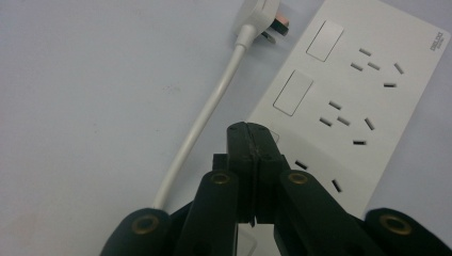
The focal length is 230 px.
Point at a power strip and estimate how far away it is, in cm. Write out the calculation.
Pixel: (336, 106)
Edges: (284, 65), (406, 126)
Apparent size = √((406 - 284)² + (126 - 65)²) = 136 px
True size ≈ 8.4 cm
Distance from the camera = focal length × true size / apparent size = 230 × 8.4 / 136 = 14.2 cm
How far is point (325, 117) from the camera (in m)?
0.144
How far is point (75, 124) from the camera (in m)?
0.179
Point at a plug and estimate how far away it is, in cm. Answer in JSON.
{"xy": [259, 17], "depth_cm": 15.3}
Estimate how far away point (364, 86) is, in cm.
14.7
